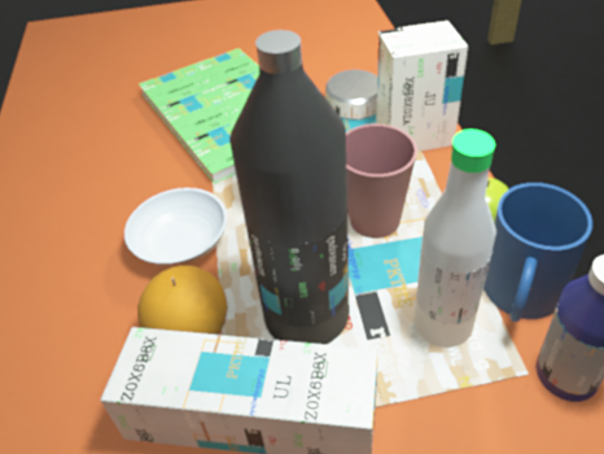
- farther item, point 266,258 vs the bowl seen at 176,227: The bowl seen at 176,227.
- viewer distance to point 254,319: 60.8 cm.
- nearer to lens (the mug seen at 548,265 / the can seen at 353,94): The mug.
